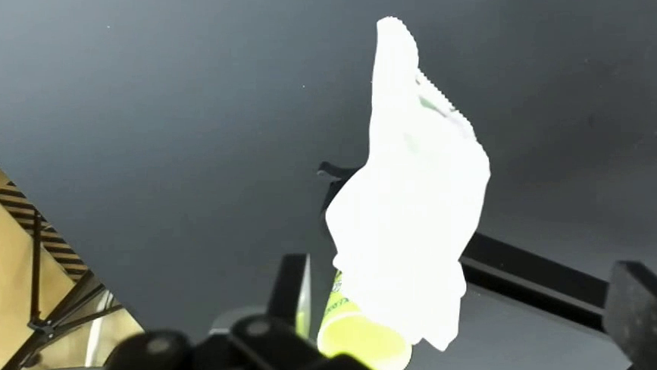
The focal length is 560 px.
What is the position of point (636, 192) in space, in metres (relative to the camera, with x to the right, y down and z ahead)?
(0.277, 0.007, 0.487)

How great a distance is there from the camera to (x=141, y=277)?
0.64 meters

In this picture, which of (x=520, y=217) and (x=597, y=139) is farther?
(x=520, y=217)

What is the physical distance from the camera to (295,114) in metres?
0.51

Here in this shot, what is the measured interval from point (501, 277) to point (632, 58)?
267mm

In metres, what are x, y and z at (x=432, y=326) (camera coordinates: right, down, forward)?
(0.049, 0.066, 0.256)

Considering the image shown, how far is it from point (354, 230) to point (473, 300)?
1.242 feet

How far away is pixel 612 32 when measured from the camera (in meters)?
0.42

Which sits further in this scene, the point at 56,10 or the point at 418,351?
the point at 418,351

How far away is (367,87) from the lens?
48.2 cm

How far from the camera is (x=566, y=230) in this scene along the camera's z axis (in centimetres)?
51.8

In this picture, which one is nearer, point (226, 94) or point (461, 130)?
point (461, 130)

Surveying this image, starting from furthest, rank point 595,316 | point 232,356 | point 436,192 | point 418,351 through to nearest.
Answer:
point 418,351
point 595,316
point 436,192
point 232,356

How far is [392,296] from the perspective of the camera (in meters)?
0.25

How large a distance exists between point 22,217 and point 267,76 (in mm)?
1172

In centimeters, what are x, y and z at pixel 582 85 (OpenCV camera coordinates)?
(20.7, -8.1, 44.9)

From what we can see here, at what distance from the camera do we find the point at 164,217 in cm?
59.3

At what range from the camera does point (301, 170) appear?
0.54 meters

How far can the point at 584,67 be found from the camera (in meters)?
0.44

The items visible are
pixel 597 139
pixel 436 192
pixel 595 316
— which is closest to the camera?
pixel 436 192

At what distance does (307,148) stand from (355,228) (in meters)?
0.28

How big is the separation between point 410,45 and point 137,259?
449mm

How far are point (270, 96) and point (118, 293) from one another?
0.32 meters
